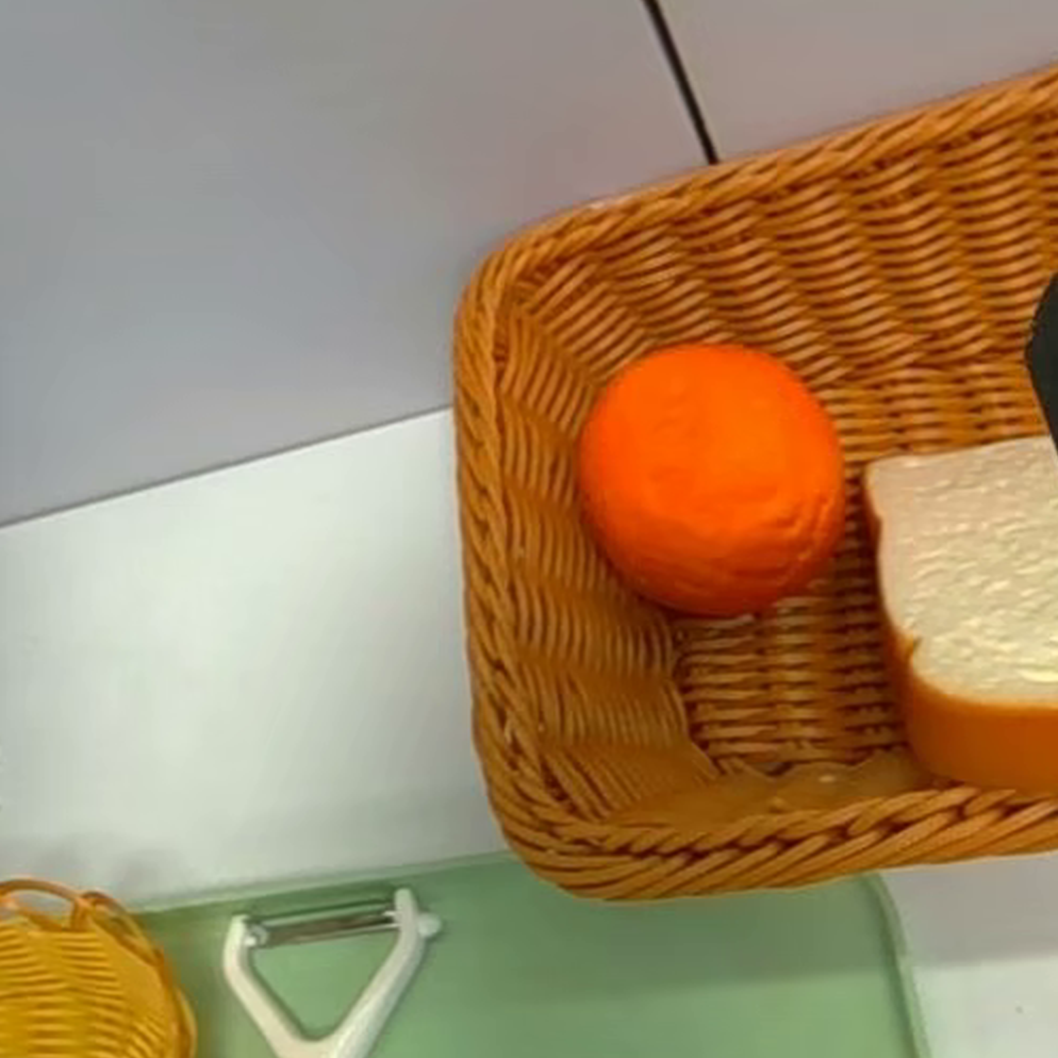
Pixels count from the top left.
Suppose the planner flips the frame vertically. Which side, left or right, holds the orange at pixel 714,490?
right
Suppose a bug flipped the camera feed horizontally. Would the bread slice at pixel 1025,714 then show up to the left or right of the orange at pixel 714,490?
left
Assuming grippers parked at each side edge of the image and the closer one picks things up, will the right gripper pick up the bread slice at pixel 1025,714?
yes
